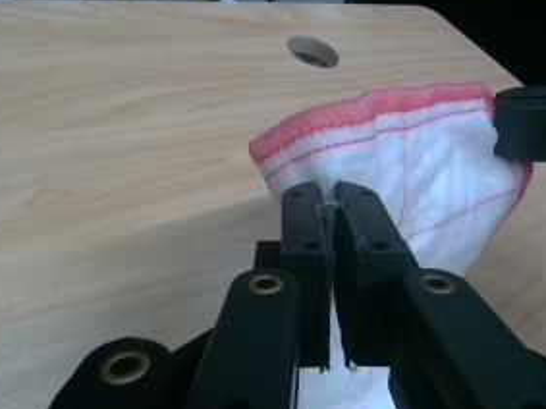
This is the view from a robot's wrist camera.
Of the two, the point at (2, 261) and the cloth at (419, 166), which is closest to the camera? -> The cloth at (419, 166).
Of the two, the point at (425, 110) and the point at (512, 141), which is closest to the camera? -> The point at (425, 110).
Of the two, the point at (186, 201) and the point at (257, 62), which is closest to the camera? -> The point at (186, 201).
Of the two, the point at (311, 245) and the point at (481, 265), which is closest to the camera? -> The point at (311, 245).
